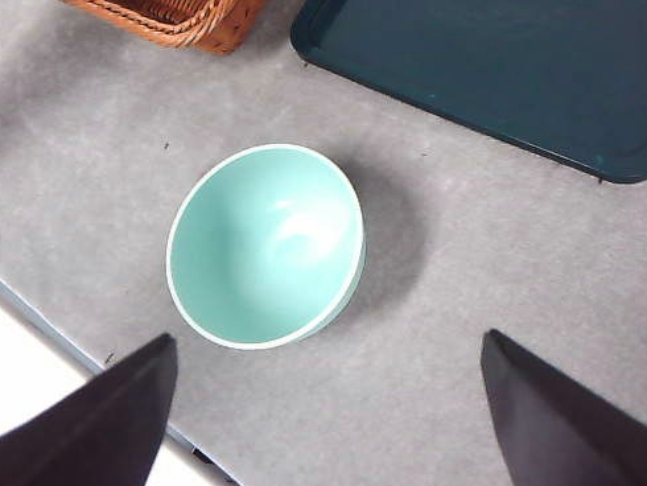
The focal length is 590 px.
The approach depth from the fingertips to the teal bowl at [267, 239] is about 25.2 cm.
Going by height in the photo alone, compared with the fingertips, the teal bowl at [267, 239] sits higher.
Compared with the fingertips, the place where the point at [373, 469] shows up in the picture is lower.
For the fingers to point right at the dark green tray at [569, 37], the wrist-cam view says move up.
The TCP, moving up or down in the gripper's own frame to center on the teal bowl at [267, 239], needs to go 8.8 cm down.
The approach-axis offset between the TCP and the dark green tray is 28.1 cm.
